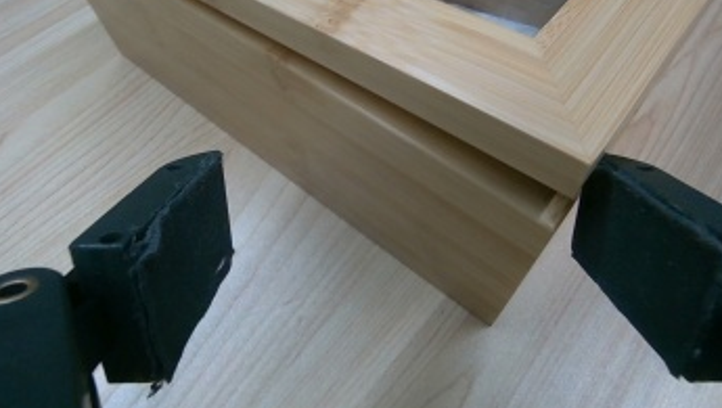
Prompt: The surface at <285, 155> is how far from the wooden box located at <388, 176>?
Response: 61 mm

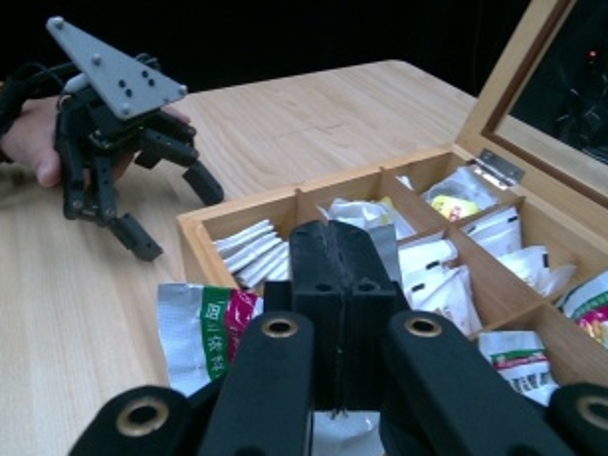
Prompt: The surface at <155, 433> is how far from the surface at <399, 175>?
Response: 294 mm

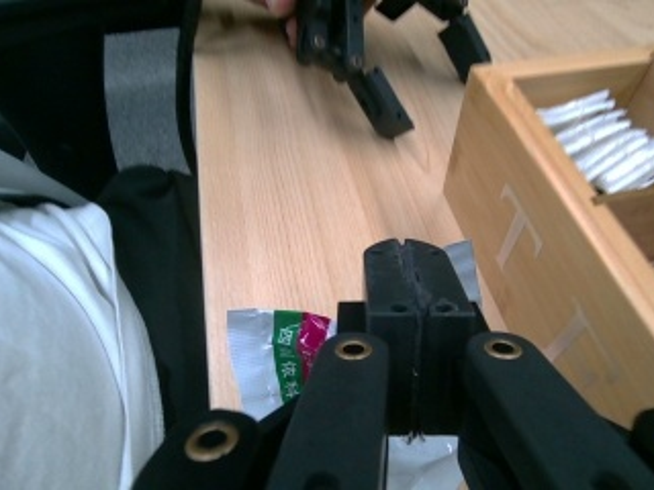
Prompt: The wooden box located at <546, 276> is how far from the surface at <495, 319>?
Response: 46 mm

